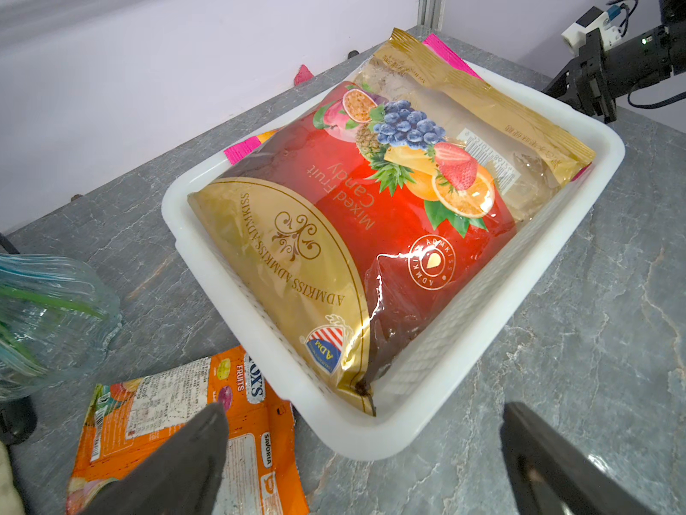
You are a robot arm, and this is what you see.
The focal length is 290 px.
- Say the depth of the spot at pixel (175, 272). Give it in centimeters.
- 34.4 cm
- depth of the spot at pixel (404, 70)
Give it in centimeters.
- 25.6 cm
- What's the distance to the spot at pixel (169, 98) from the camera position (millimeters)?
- 430 mm
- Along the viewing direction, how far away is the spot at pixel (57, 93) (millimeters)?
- 361 mm
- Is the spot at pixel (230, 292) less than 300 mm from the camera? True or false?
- true
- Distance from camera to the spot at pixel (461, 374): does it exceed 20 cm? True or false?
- false
